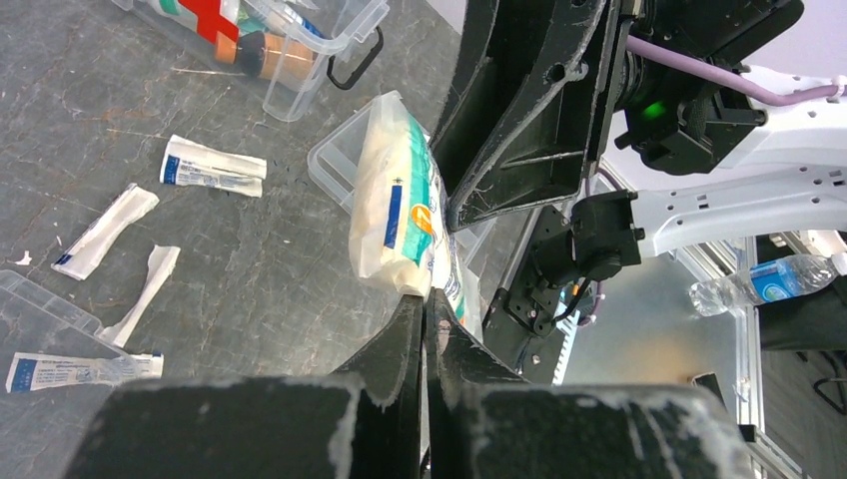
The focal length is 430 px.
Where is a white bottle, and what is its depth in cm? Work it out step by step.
Pixel: (798, 274)
Edges: (765, 262), (774, 300)
Span in pixels = √((774 - 765)² + (300 - 262)²) = 39 px
Physical span ≈ 6.3 cm
Distance from the camera = focal length · physical span / span in pixels = 430 · 6.3 / 39 = 69.5 cm
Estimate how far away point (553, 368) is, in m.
0.53
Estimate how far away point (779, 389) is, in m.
2.79
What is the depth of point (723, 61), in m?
0.26
